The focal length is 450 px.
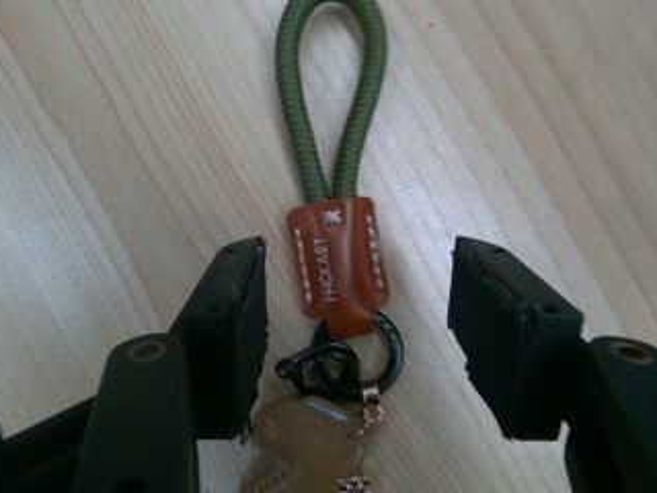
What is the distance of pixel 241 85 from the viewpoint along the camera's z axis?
0.136 metres

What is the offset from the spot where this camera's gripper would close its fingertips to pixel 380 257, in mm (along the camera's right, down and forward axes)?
(8, -3, 17)

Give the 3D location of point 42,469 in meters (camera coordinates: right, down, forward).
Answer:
(-0.038, 0.029, 0.058)

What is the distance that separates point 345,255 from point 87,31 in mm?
105

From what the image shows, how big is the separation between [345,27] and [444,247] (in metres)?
0.074

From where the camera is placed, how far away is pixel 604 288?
0.457ft

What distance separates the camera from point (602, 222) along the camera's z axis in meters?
0.140

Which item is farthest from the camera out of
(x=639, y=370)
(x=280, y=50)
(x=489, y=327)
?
(x=280, y=50)

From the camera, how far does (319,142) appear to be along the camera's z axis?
5.38 inches

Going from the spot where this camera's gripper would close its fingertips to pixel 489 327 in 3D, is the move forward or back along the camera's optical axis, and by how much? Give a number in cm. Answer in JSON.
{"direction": "back", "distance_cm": 2.9}

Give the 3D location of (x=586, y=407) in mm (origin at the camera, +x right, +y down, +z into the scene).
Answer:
(39, 24, 67)

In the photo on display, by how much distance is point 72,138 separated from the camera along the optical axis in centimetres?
13.4

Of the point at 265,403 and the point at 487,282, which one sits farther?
the point at 265,403

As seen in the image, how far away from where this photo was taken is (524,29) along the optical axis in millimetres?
139

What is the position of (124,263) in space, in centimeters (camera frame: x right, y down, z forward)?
(-6.2, 0.5, 13.5)

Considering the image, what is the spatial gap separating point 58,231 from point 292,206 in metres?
0.072

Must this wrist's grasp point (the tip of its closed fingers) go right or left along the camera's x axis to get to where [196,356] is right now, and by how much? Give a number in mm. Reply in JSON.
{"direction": "left", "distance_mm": 29}

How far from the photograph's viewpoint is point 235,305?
0.248 feet

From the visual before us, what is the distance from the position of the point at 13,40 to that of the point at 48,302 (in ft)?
0.267

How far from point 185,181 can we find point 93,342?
5.6cm

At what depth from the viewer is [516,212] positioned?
0.455 ft

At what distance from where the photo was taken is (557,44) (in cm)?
13.9

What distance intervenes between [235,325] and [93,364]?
86 mm

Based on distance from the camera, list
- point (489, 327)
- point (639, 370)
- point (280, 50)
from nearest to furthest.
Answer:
1. point (639, 370)
2. point (489, 327)
3. point (280, 50)

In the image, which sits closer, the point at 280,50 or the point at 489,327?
the point at 489,327

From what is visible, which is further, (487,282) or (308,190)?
(308,190)

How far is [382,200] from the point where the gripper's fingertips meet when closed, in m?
0.034
